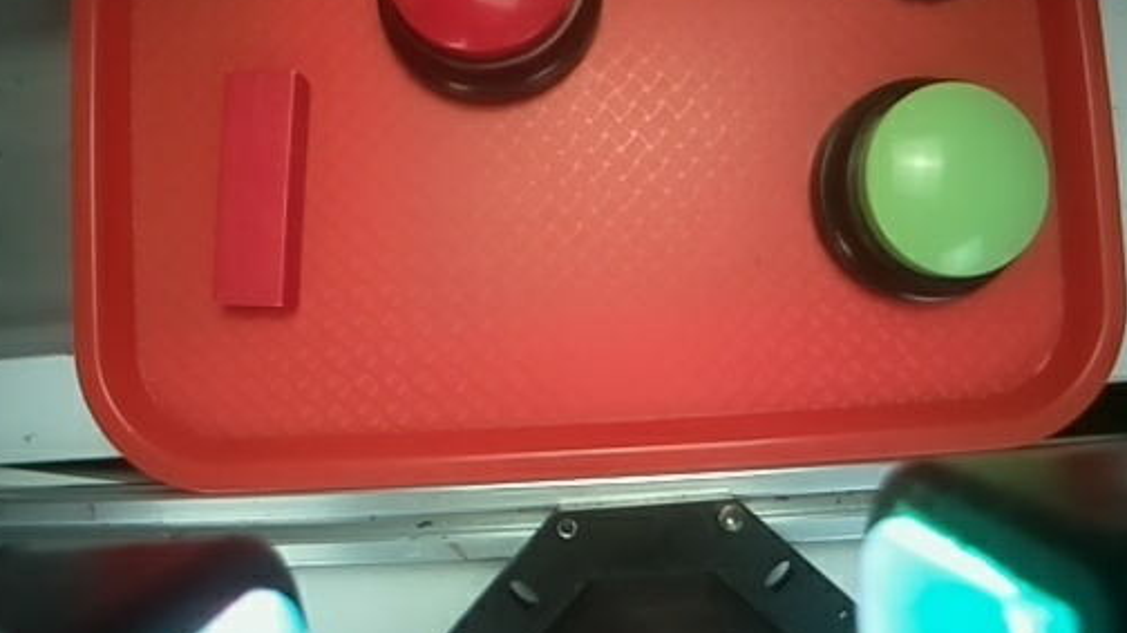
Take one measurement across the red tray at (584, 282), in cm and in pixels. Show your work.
Actual size: about 40.8 cm
Opposite edges: (74, 130), (1110, 130)
Size in pixels = 1110 - 74 = 1036 px
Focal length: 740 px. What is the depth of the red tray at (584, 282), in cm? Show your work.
Depth = focal length * actual size / size in pixels = 740 * 40.8 / 1036 = 29.1 cm
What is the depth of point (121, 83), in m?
0.29
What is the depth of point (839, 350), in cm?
29.0
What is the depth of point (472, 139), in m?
0.29
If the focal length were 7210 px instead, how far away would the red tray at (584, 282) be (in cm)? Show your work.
Depth = focal length * actual size / size in pixels = 7210 * 40.8 / 1036 = 283.9 cm
